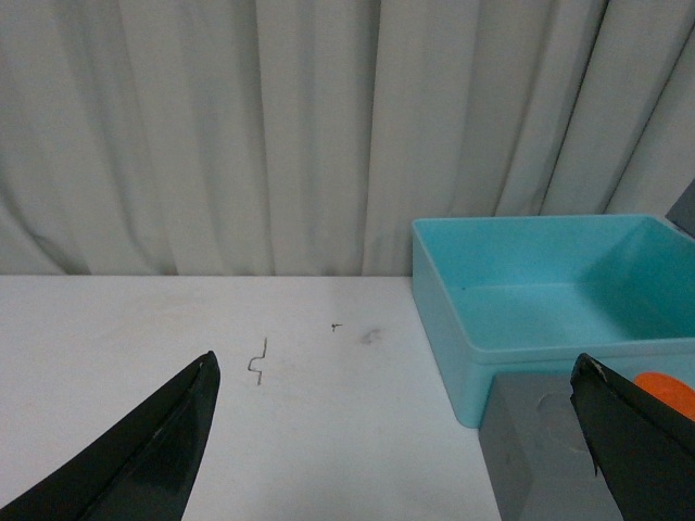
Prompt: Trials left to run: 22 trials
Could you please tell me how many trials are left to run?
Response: 22 trials.

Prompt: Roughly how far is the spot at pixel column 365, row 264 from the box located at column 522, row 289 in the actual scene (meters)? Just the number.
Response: 0.214

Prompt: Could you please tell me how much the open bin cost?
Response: I'm afraid I can't tell the bin's price from a photo.

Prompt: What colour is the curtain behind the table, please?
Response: Light grey.

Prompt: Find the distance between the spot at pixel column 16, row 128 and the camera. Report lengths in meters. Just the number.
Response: 0.478

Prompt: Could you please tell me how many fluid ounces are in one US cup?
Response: 8 US fluid ounces.

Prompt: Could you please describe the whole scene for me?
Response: A pale tabletop stands in front of a light grey curtain, with two dark gripper fingers reaching in from the lower edges. On the right are an open, empty-looking teal bin, a grey block with a circular mark on its face, and a bright orange rounded object partly hidden by a finger. The left side of the table is mostly bare, apart from a few small dark marks.

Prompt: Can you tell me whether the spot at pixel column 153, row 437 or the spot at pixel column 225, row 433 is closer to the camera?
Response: spot at pixel column 153, row 437

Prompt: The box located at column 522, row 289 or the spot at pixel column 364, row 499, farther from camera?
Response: box located at column 522, row 289

